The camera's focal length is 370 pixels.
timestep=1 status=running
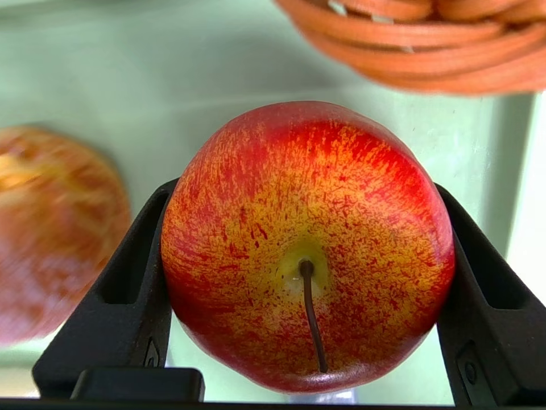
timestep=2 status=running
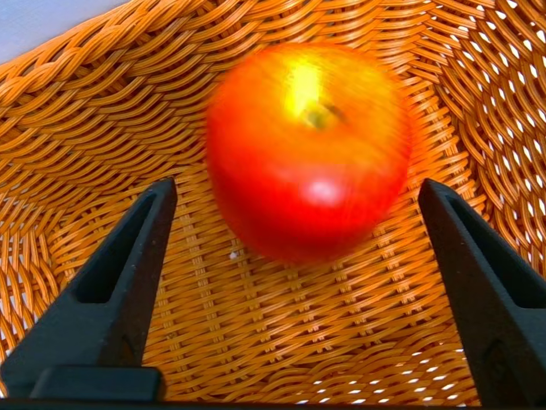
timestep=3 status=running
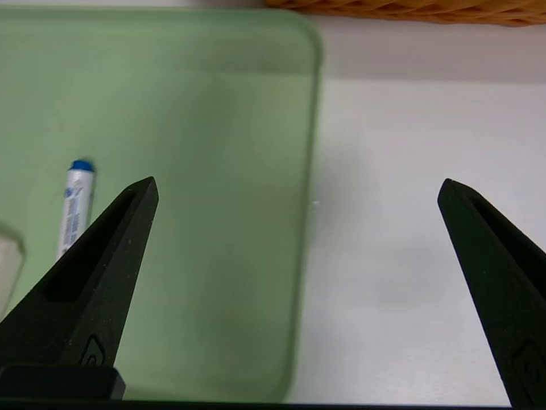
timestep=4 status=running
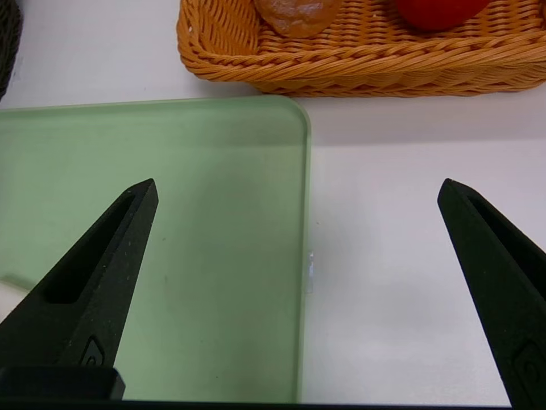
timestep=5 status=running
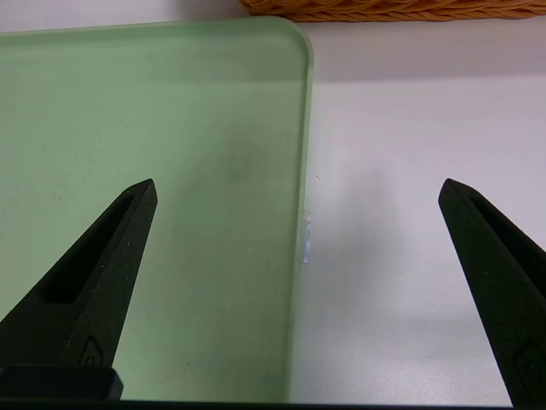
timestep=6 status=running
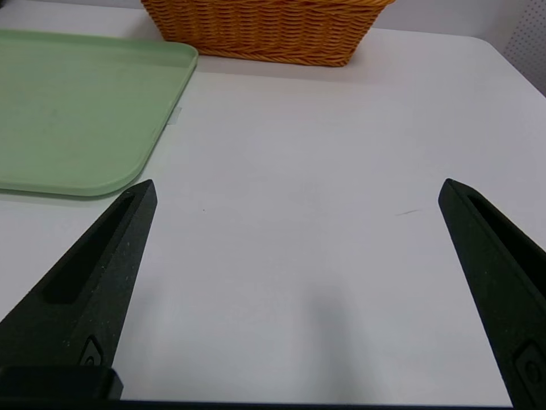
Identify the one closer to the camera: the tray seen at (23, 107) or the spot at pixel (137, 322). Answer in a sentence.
In the depth comparison of the tray seen at (23, 107) and the spot at pixel (137, 322), the closer one is the spot at pixel (137, 322).
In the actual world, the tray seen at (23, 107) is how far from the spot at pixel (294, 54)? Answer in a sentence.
Between the tray seen at (23, 107) and the spot at pixel (294, 54), the distance is 28.9 cm.
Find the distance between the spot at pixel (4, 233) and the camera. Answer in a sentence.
From the lens, the spot at pixel (4, 233) is about 22.2 cm away.
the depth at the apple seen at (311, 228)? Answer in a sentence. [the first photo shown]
The camera is separated from the apple seen at (311, 228) by 8.3 cm.
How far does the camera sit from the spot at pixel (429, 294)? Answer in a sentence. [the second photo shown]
Seen from the camera, the spot at pixel (429, 294) lies at a depth of 18.6 cm.
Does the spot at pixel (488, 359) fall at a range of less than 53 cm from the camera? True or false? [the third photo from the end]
true
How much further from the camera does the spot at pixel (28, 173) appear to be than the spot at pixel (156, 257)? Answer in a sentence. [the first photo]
The spot at pixel (28, 173) is more remote from the camera than the spot at pixel (156, 257) by 2.2 cm.
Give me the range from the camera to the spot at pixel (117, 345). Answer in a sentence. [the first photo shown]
The camera is separated from the spot at pixel (117, 345) by 7.1 cm.
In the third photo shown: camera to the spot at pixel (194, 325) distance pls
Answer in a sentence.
The spot at pixel (194, 325) is at a depth of 24.3 cm.
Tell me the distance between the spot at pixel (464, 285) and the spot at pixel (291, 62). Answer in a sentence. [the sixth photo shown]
Taking depth into account, the spot at pixel (464, 285) and the spot at pixel (291, 62) are 33.1 cm apart.
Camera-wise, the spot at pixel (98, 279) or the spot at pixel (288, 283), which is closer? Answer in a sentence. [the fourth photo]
Comparing the spot at pixel (98, 279) and the spot at pixel (288, 283), the smaller distance from the camera belongs to the spot at pixel (98, 279).
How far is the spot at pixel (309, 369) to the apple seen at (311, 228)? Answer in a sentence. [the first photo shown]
A string stretched from the spot at pixel (309, 369) to the apple seen at (311, 228) would measure 3.6 cm.
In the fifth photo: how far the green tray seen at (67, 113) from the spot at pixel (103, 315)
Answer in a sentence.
From the green tray seen at (67, 113) to the spot at pixel (103, 315) it is 23.9 cm.
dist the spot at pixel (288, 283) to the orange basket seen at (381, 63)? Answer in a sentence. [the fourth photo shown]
The 3D distance between the spot at pixel (288, 283) and the orange basket seen at (381, 63) comes to 16.0 cm.
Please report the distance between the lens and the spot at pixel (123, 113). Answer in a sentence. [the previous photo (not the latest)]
The distance from the camera to the spot at pixel (123, 113) is 26.4 cm.
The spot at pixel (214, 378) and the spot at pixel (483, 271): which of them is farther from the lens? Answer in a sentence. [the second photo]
Given the spot at pixel (214, 378) and the spot at pixel (483, 271), the farther one from the lens is the spot at pixel (214, 378).
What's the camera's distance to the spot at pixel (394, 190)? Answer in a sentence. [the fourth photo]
Along the camera's viewing axis, the spot at pixel (394, 190) is 28.8 cm out.
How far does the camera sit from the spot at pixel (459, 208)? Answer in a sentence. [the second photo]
The range from the camera to the spot at pixel (459, 208) is 11.7 cm.
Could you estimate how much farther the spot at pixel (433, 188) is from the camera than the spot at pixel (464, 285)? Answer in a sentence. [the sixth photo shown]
The difference in camera distance, the spot at pixel (433, 188) minus the spot at pixel (464, 285), is 6.9 cm.
